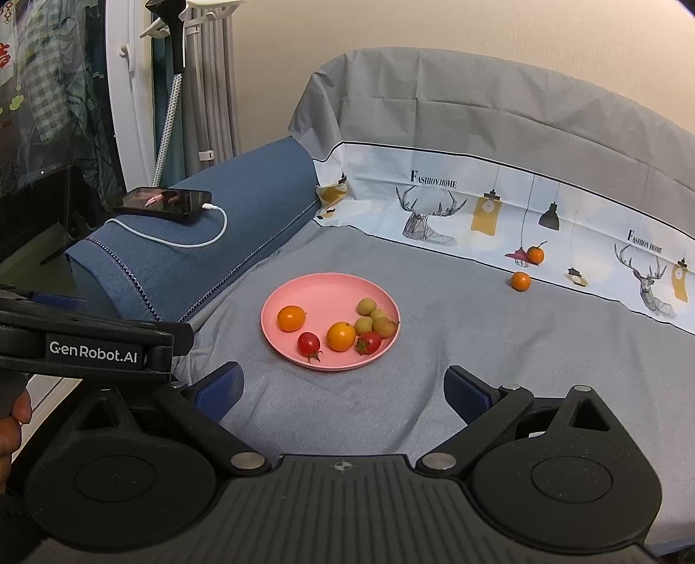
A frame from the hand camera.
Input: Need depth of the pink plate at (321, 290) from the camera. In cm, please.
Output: Measured from the camera, the pink plate at (321, 290) is 52.9 cm away.
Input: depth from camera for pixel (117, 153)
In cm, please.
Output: From the lens, pixel (117, 153) is about 89.7 cm away.
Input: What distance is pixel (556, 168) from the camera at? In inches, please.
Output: In camera coordinates, pixel (556, 168) has a depth of 24.1 in.
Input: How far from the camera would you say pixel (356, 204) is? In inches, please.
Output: The range from the camera to pixel (356, 204) is 31.3 in.
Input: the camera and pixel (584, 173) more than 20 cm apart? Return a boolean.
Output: True
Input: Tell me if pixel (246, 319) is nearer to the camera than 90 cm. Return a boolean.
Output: True
